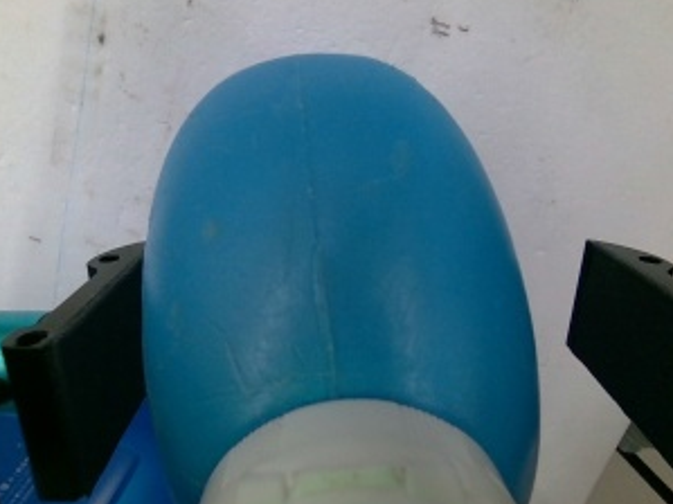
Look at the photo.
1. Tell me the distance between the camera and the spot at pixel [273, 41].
199 millimetres
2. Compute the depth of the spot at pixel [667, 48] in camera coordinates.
206 millimetres
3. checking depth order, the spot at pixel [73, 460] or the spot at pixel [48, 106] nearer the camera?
The spot at pixel [73, 460]
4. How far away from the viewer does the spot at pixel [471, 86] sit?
207 millimetres
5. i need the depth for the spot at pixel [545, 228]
227 millimetres
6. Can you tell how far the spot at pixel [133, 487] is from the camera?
183 millimetres
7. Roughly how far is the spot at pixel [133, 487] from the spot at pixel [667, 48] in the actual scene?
278 millimetres
